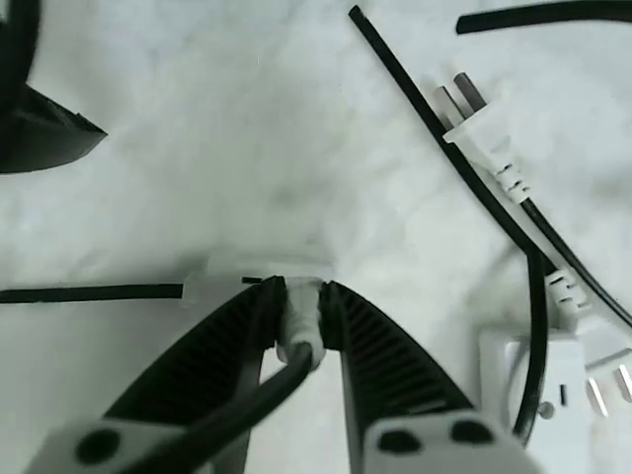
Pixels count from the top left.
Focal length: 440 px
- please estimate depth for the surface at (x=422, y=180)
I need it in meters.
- 0.175 m.
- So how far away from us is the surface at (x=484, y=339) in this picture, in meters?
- 0.166 m.
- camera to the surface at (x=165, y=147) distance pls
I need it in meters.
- 0.175 m.
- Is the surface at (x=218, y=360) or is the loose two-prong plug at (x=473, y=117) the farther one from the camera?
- The loose two-prong plug at (x=473, y=117).
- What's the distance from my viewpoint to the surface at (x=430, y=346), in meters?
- 0.168 m.
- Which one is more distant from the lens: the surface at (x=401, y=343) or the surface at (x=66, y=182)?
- The surface at (x=66, y=182).
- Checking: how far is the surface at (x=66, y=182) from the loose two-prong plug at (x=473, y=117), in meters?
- 0.156 m.
